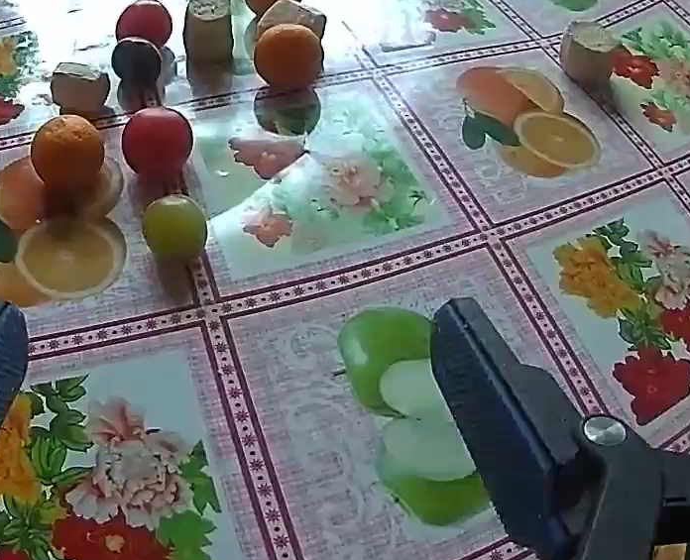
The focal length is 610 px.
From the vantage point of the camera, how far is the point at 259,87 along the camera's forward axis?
0.309m

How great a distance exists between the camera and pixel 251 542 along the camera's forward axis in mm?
183

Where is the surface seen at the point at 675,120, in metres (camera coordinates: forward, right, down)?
(0.328, 0.207, -0.083)

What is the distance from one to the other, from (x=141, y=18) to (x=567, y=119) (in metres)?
0.245

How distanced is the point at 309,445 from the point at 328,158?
139 millimetres

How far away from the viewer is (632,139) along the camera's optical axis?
31.5cm

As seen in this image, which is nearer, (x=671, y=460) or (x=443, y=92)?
(x=671, y=460)

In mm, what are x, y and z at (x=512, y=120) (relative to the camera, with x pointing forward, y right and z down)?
(313, 92, -81)

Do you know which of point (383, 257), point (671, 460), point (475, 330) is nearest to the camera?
point (671, 460)

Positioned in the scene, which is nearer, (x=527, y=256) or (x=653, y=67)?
(x=527, y=256)

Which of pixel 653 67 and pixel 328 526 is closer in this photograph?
pixel 328 526

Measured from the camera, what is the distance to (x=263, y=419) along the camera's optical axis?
0.208 metres

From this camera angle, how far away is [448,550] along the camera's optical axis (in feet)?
0.618

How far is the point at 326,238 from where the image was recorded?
25.5 cm

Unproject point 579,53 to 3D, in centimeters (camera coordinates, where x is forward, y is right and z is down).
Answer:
(32.4, 14.3, -12.4)

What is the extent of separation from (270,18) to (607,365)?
0.247 metres

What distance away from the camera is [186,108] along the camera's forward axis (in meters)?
0.294

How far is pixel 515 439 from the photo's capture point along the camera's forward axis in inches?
3.52

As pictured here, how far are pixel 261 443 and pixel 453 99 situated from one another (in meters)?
0.210

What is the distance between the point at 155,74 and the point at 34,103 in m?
0.069

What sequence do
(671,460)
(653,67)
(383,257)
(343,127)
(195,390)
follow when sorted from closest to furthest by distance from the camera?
(671,460)
(195,390)
(383,257)
(343,127)
(653,67)

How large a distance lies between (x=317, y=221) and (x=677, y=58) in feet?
0.920

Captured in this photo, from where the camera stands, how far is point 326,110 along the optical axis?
303mm
